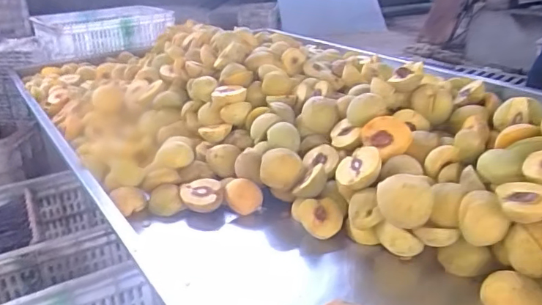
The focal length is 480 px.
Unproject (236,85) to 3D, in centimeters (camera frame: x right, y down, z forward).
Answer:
(-7.3, -14.1, 100.9)

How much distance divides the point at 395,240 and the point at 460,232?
0.083 m

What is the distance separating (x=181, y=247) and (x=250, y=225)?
0.382 feet

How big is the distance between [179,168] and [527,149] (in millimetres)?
548

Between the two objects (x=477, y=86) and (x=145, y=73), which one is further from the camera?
(x=145, y=73)

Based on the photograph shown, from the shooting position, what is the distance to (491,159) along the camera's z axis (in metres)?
0.664

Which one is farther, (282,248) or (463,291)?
(282,248)

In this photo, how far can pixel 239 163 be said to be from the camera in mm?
830

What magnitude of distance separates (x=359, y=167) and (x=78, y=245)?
2.029 feet

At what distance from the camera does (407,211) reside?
623 millimetres

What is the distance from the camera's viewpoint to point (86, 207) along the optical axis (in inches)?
49.82

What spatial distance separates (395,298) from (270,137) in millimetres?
373

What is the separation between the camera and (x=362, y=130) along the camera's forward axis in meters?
0.782

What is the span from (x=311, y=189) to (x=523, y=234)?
299 millimetres

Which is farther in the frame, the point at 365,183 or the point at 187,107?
the point at 187,107

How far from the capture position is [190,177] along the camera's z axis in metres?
0.835

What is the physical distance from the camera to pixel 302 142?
87.9 centimetres

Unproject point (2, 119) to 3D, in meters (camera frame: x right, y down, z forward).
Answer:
(-0.976, -0.119, 1.741)

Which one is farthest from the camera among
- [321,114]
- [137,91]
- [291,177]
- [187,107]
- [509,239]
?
[137,91]

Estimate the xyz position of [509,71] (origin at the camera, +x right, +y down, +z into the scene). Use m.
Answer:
(1.268, -0.430, 2.544)

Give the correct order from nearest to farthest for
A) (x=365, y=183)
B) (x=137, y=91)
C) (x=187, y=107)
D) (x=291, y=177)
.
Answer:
(x=365, y=183)
(x=291, y=177)
(x=187, y=107)
(x=137, y=91)

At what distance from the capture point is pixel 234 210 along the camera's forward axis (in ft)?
2.588

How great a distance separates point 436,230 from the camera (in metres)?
0.627
